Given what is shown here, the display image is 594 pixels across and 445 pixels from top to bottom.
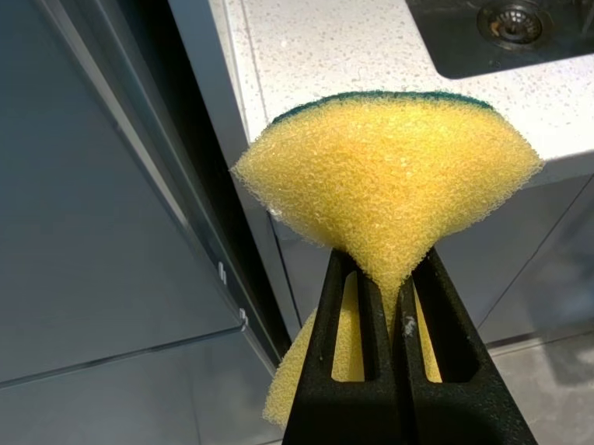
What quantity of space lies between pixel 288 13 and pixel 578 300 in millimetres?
732

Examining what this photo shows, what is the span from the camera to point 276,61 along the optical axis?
16.60 inches

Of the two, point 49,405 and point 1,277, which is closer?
point 1,277

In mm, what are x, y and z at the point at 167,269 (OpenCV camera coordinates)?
(-71, 26, 287)

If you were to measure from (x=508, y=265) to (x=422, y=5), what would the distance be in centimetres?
46.3

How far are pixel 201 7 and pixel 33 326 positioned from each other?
0.703 ft

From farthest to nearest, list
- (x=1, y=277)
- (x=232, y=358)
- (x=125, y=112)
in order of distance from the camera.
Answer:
(x=232, y=358)
(x=1, y=277)
(x=125, y=112)

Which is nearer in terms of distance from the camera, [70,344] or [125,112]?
[125,112]

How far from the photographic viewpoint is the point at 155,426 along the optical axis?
2.129 ft

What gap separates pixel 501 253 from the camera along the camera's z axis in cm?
58.0

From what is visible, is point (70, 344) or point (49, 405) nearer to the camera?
point (70, 344)

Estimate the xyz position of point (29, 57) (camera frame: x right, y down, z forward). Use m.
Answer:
(-0.078, -0.048, 0.157)

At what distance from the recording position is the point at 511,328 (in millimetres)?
955

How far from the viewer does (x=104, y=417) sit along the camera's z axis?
1.796 ft

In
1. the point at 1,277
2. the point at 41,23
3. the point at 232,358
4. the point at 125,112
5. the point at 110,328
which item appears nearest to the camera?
the point at 41,23

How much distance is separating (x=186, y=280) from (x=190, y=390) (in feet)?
0.895

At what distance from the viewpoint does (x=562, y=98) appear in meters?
0.417

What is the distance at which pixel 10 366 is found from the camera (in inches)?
14.47

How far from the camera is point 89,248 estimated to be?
25.2cm

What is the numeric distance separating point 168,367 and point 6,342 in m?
0.145

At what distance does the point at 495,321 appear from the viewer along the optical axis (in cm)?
87.4

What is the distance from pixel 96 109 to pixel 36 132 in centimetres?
2.4

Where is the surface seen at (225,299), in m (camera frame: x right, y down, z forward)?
(-0.047, 0.053, 0.346)
